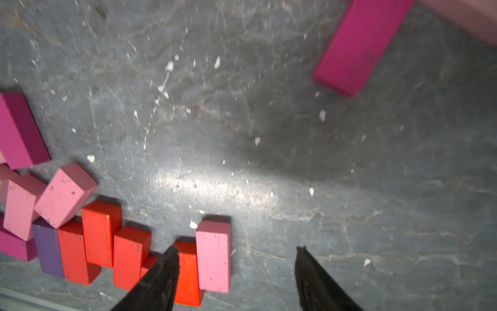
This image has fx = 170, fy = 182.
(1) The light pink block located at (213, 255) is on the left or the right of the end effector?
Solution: Left.
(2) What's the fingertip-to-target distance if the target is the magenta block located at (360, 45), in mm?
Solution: 131 millimeters.
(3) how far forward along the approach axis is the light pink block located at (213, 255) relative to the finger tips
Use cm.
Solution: 3.8 centimeters.
